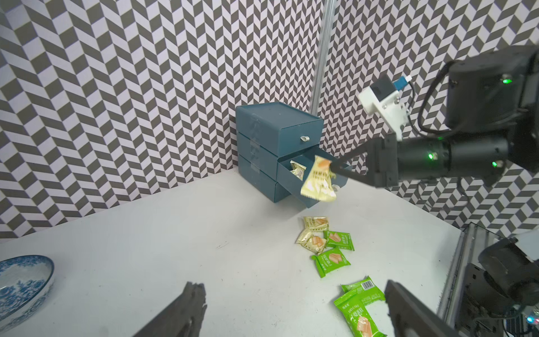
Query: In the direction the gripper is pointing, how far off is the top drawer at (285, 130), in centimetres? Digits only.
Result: 43
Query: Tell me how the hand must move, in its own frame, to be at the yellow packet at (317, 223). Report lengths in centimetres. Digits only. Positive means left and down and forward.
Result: (-10, 26, 35)
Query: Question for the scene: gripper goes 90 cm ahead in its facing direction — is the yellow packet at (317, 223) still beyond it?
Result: no
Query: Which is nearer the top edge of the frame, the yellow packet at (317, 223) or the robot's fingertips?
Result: the yellow packet at (317, 223)
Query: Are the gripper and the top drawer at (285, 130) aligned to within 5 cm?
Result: yes
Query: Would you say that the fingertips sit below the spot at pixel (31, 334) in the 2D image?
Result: no
